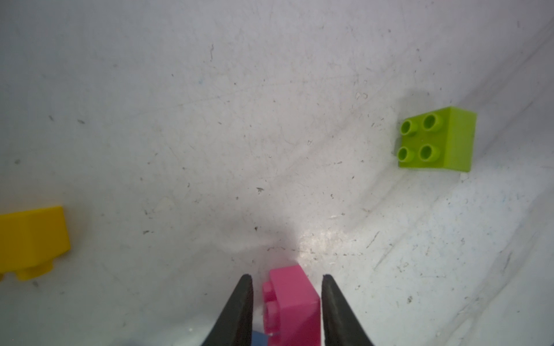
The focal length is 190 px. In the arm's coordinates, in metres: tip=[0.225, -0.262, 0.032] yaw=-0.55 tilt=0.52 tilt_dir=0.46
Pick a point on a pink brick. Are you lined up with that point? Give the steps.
Pink brick: pixel (292, 299)
Where the gripper would land: (287, 283)
Error right in the picture: about 0.000 m
Error up in the picture: about -0.004 m
Picture right, in the arm's axes = (cos(yaw), sin(yaw)) = (cos(-0.55), sin(-0.55)) = (0.853, -0.523)
Picture up, in the arm's axes = (-sin(yaw), cos(yaw)) = (0.523, 0.853)
Move = error right * picture right + error up * picture up = 0.000 * (0.853, -0.523) + (-0.004) * (0.523, 0.853) = (-0.002, -0.003) m
New position = tip + move = (0.225, -0.262) + (-0.002, -0.003) = (0.223, -0.265) m
Distance to move = sqrt((-0.002)^2 + (-0.003)^2) = 0.004 m
Lined up (within 0.02 m)? 0.004 < 0.02, so yes
